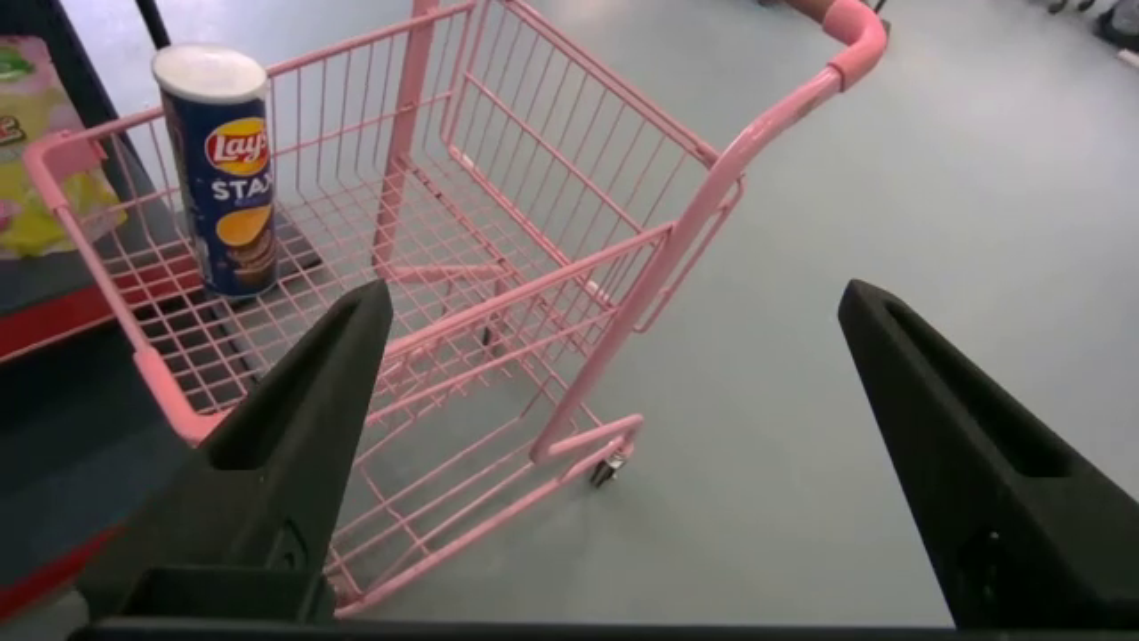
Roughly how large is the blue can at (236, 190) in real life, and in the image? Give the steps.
Real span ≈ 20.5 cm
Opposite edges: (203, 45), (260, 292)
Apparent span = √((260 - 203)² + (292 - 45)²) = 253 px
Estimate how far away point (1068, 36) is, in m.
3.061
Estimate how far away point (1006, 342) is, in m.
1.571
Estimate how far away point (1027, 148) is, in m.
2.254
